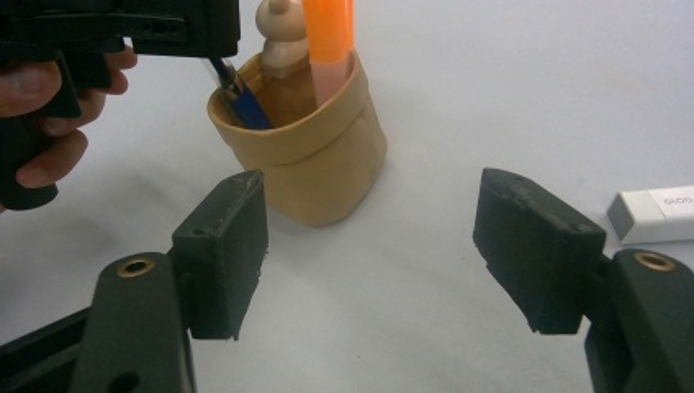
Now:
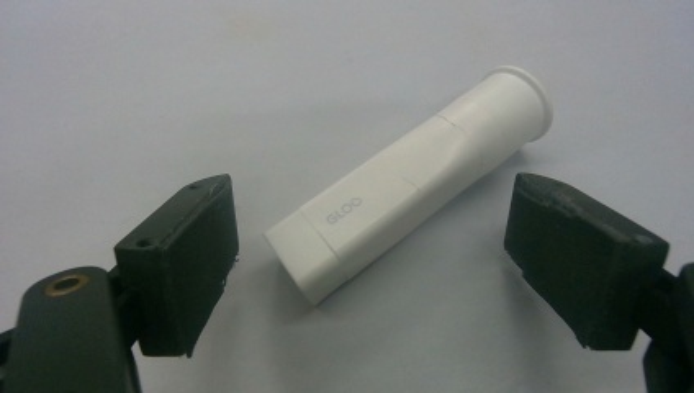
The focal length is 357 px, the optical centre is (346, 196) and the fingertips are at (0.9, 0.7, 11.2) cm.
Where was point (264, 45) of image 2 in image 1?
[625, 94]
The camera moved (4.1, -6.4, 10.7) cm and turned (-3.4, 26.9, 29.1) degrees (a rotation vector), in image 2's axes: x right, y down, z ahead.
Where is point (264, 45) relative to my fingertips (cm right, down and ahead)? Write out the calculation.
In image 1: (625, 94)
Lens distortion: small
Corrected for the turn = (625, 94) rotated by (3.4, -26.9, -29.1) degrees = (354, 23)
Disparity in x = 354 - 264 = 90 px
Pixels from centre = 354 - 346 = 8 px
Depth = (focal length * move right - pixels from centre * move ahead) / disparity = (357 * 4.1 - 8 * 10.7) / 90 = (1463.7 - 85.6) / 90 = 1378.1 / 90 = 15.3 cm
Right of the camera = (x - centre x) * depth / focal length = (264 - 346) * 15.3 / 357 = -3.5 cm
Down from the camera = (y - centre y) * depth / focal length = (45 - 196) * 15.3 / 357 = -6.5 cm
From the fingertips = (right, down, depth) - fingertips = (-3.5, -6.5, 15.3) - (0.9, 0.7, 11.2) = (-4.4, -7.2, 4.1) cm
If I closed now, would that point be between the fingertips? no
